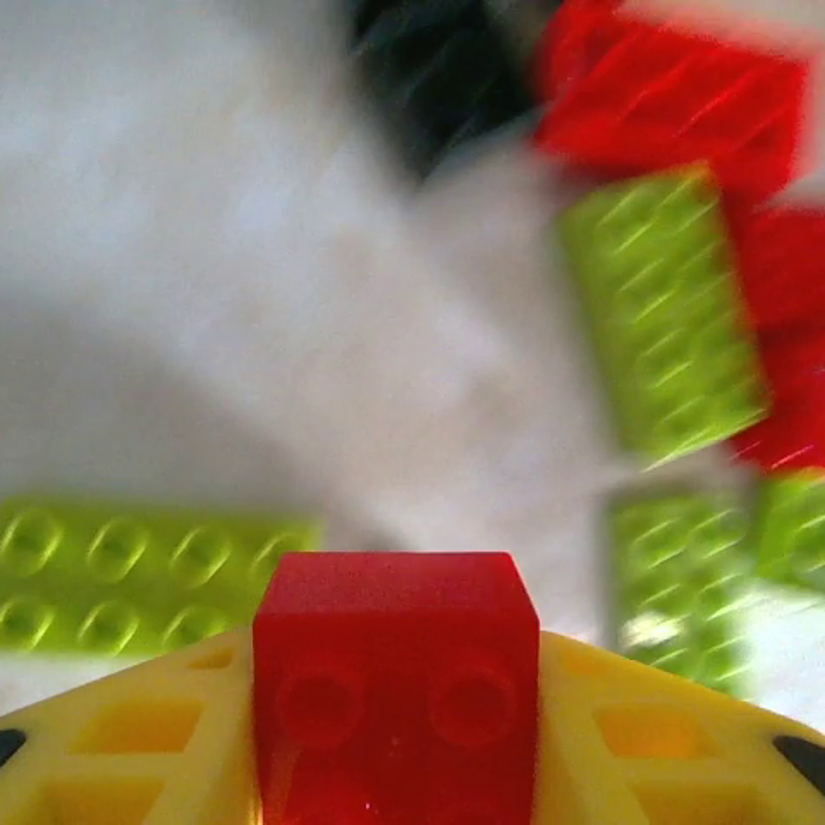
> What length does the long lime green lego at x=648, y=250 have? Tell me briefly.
It measures roughly 0.063 m.
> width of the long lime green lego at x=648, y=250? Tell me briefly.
Maybe 0.035 m.
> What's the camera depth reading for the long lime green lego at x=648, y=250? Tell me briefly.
About 0.155 m.
